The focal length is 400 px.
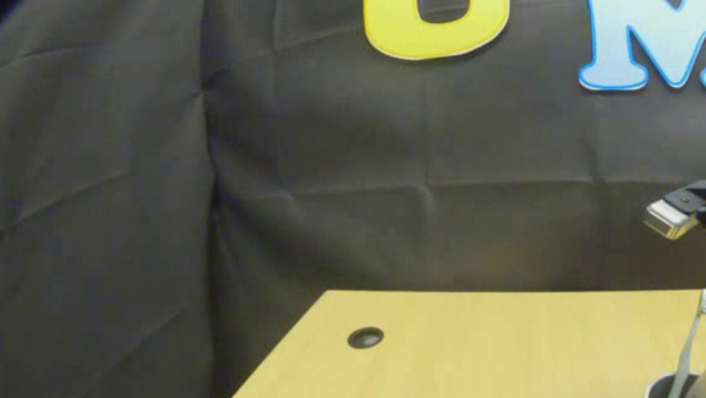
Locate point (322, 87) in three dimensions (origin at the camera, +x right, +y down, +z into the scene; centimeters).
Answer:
(-8.3, -27.7, 84.0)

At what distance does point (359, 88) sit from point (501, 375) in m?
0.669

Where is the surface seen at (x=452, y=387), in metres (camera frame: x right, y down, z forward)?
(0.120, 0.285, 0.455)

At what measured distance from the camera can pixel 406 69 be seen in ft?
2.483

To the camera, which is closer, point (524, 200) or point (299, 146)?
point (524, 200)

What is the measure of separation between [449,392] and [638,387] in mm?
258

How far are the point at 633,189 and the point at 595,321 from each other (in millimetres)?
303

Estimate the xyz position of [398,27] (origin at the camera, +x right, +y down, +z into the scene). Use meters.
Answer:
(0.059, -0.409, 0.753)

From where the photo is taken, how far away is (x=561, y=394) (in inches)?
14.85

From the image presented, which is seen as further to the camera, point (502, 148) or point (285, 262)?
point (285, 262)

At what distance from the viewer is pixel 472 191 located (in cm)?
73.7

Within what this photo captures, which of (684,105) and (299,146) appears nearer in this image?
(684,105)

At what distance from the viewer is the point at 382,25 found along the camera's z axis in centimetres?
76.6

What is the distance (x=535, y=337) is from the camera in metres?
0.520

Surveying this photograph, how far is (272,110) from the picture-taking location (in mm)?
904

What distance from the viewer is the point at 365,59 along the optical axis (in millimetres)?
791

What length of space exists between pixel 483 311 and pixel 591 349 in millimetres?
218

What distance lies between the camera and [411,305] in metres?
0.718

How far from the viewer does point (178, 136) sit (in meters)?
0.898

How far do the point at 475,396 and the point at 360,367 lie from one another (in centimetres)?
19.2

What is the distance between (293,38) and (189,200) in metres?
0.482
